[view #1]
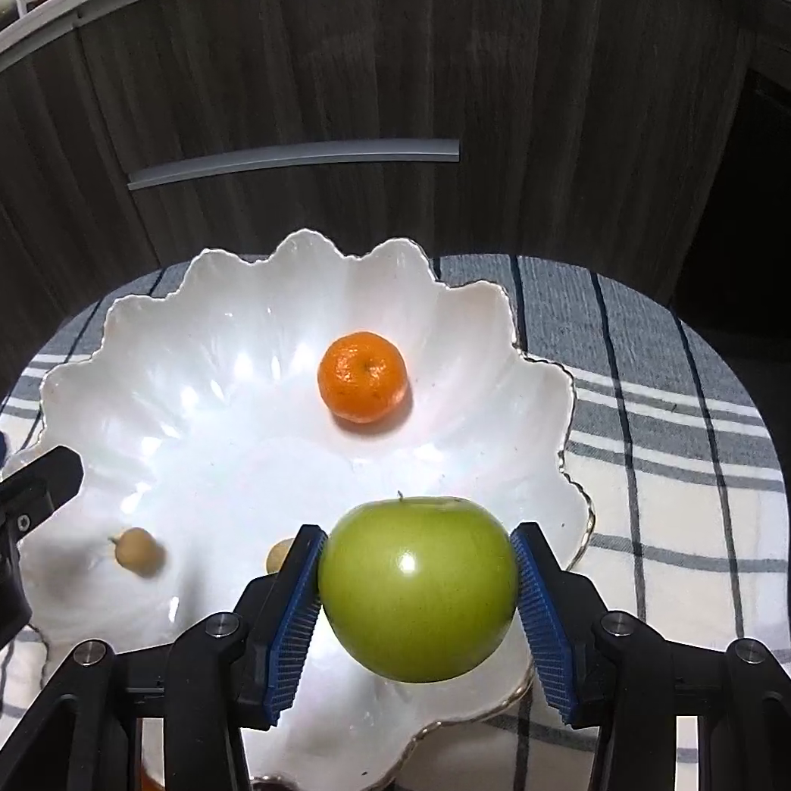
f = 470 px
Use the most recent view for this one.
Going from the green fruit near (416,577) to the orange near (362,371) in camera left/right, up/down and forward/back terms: 1 in to the left, 2 in up and 6 in forward.
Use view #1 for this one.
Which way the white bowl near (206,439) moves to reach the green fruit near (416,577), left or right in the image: right.
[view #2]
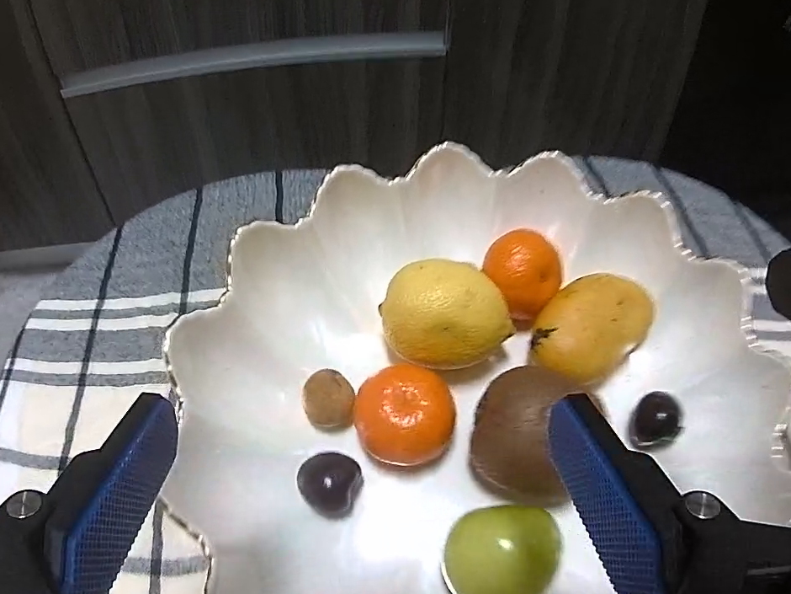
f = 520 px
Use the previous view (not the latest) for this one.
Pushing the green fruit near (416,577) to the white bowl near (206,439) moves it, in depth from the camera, farther
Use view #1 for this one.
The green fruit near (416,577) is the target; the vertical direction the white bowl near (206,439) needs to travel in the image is down.
